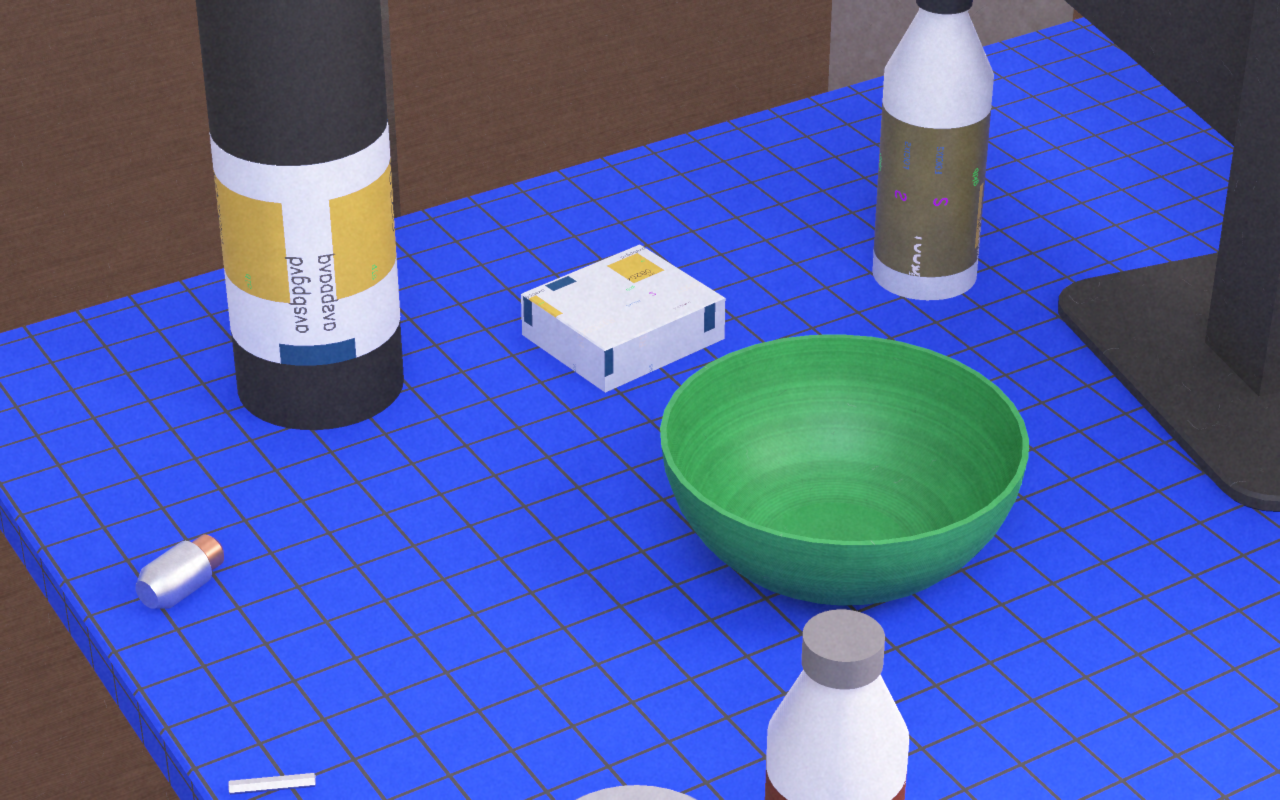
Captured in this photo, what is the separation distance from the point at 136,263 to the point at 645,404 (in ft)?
6.445

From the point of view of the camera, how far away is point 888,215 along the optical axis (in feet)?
4.605

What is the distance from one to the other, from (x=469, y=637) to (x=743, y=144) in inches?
19.59

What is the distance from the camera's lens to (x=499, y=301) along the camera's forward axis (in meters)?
1.419

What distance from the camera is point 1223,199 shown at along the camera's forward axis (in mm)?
1513

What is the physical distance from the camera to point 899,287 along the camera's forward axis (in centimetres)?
142.1

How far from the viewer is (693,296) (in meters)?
1.370

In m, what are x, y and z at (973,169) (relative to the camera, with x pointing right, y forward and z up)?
(0.181, 1.381, 0.125)

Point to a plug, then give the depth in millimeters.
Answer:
(179,572), 1184 millimeters

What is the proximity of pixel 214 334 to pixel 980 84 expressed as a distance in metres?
0.436

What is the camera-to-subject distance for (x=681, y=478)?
116.1 centimetres

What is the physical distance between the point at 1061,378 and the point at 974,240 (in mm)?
104

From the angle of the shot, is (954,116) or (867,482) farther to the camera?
(954,116)

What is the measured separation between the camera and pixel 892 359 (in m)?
1.258

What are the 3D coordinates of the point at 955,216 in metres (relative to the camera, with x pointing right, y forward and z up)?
(0.172, 1.392, 0.100)

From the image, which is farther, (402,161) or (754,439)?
(402,161)

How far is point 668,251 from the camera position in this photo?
1.464 m

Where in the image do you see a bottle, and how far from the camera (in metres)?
(838,719), 0.929 metres

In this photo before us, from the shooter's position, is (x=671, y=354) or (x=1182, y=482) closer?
(x=1182, y=482)
